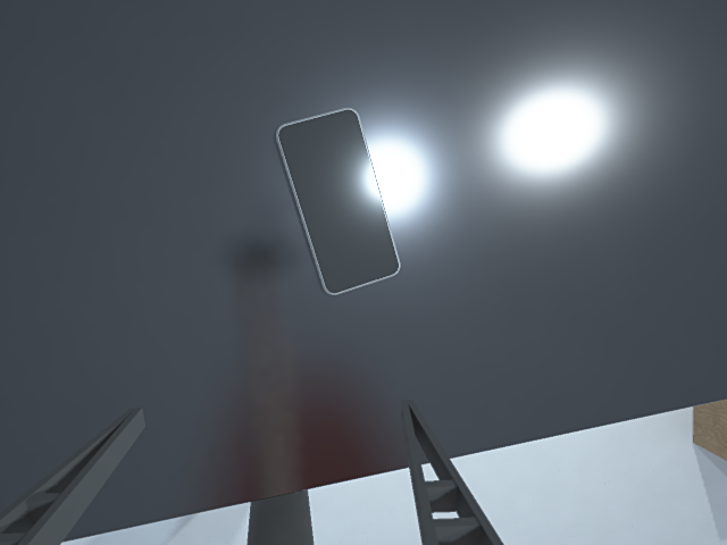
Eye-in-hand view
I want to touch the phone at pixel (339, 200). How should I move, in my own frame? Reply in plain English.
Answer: 0.9 centimetres to the right, 2.2 centimetres up and 26.9 centimetres forward.
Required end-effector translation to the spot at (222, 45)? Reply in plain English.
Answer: You'd move 8.1 centimetres to the left, 14.0 centimetres up and 28.0 centimetres forward.
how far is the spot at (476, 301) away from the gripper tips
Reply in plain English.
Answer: Distance is 32.5 centimetres.
